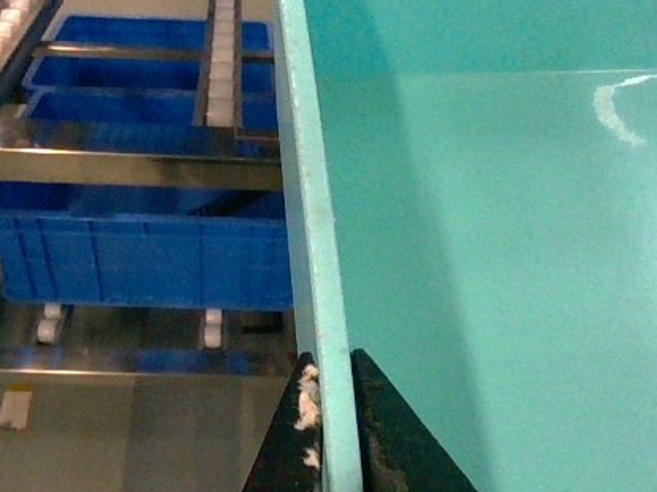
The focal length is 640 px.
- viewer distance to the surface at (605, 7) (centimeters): 21.8
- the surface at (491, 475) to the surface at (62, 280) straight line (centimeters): 77.8
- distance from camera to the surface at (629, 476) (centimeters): 18.5
